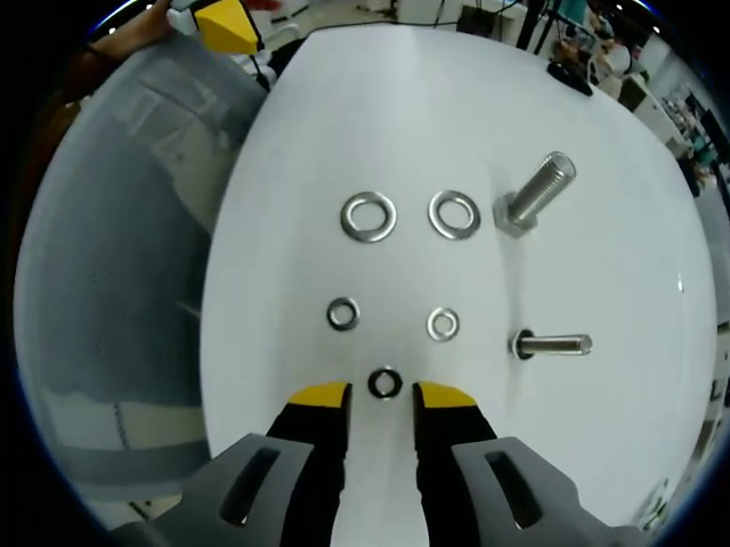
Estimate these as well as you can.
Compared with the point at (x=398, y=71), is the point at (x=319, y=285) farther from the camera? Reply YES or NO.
NO

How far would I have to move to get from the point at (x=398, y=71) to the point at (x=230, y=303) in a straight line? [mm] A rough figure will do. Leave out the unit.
278

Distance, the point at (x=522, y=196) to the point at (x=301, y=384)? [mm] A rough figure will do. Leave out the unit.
169

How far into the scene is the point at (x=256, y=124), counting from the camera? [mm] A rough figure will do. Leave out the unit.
179

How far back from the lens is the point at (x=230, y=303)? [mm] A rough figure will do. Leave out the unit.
138

